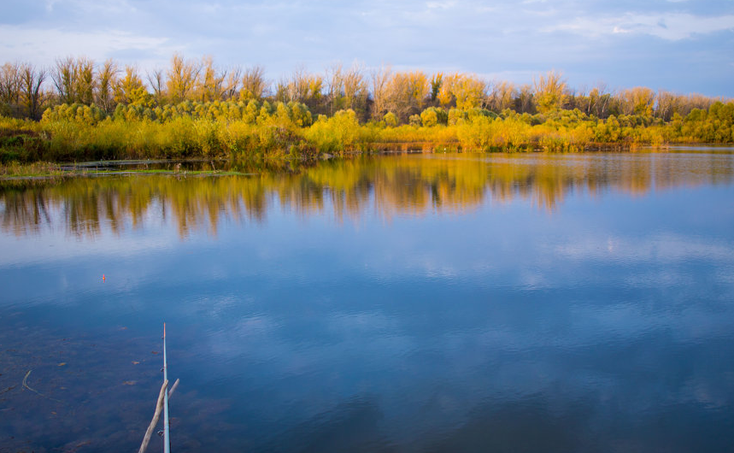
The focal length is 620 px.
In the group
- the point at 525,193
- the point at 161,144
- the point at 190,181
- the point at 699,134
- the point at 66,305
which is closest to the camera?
the point at 66,305

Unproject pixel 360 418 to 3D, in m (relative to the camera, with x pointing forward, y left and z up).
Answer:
(3.00, 0.03, -0.95)

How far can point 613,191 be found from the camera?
12.3 metres

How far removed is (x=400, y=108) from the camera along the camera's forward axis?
187ft

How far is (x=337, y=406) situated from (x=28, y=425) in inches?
59.8

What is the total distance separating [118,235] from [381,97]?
52525mm

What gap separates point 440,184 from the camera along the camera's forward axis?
14250mm

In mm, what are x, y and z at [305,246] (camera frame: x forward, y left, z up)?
(7037, 709, -232)

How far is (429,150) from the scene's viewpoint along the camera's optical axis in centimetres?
3426

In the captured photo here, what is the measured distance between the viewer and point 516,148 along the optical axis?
33.0 metres

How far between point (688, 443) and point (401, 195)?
368 inches

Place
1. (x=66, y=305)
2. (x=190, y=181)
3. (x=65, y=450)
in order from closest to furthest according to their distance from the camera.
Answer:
(x=65, y=450)
(x=66, y=305)
(x=190, y=181)

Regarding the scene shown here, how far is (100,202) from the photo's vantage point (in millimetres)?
10988

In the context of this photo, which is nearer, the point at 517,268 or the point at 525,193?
the point at 517,268

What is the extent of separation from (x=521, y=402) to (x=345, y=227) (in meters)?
5.28

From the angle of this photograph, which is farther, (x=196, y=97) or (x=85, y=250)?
(x=196, y=97)

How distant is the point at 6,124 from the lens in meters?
27.1

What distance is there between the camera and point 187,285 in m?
5.39

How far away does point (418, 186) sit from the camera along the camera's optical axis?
13638 millimetres

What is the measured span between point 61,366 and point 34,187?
11841 mm

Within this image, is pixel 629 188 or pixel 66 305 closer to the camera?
pixel 66 305

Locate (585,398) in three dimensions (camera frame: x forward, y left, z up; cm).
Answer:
(322, -114, -90)

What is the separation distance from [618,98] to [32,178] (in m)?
65.0
